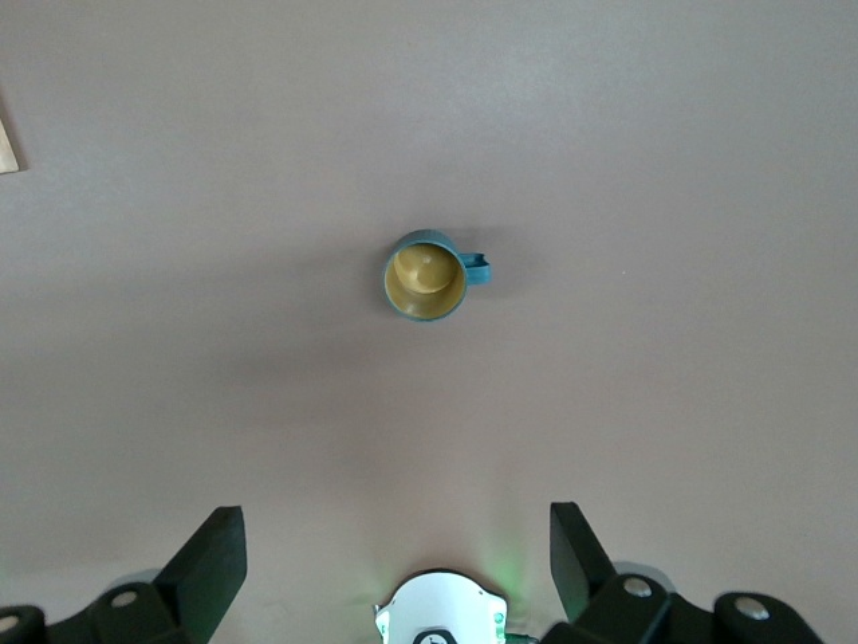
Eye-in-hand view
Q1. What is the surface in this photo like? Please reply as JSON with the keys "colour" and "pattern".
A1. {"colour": "light grey-beige", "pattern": "plain"}

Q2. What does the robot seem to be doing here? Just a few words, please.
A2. Possibly reaching for a mug

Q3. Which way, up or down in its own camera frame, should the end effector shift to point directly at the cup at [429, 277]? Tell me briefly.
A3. Go up to aim at the cup at [429, 277].

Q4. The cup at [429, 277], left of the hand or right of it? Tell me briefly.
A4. It's right for the cup at [429, 277].

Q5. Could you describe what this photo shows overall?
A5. A blue mug with a yellowish inside sits on a plain greyish surface, seen from above. Two black gripper fingers reach in from the bottom corners, with a white device showing a green glow between them. A small piece of something pale and light-coloured pokes in at the left edge.

